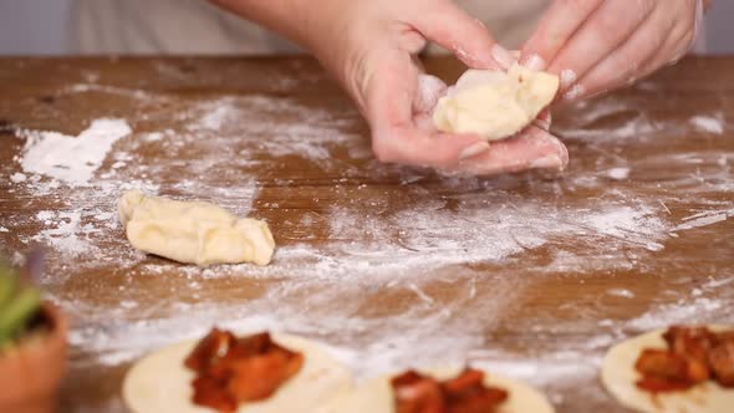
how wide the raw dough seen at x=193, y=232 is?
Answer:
approx. 0.039m
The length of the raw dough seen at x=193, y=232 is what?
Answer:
approx. 0.100m
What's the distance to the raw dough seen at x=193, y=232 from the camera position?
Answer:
approx. 0.898m
